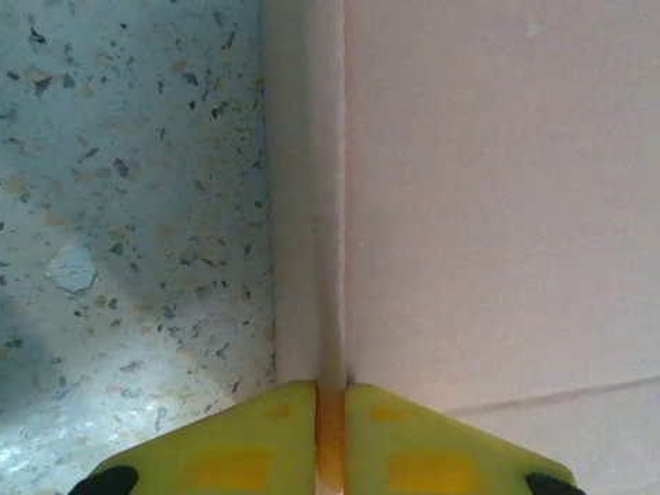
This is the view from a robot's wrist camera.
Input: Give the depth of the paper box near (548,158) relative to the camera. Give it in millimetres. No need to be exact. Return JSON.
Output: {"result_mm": 100}
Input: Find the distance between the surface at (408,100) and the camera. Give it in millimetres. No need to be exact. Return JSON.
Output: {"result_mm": 84}
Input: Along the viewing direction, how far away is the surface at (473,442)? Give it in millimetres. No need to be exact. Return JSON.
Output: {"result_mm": 72}
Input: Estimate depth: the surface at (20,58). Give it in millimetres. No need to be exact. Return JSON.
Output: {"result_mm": 84}
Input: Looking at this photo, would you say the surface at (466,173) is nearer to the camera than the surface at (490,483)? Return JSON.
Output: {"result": false}
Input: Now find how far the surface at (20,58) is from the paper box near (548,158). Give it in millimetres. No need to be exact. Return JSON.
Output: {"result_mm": 92}
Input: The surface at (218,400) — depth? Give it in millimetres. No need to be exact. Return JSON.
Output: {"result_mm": 122}
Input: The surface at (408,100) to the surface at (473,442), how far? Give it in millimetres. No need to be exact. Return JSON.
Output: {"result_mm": 50}
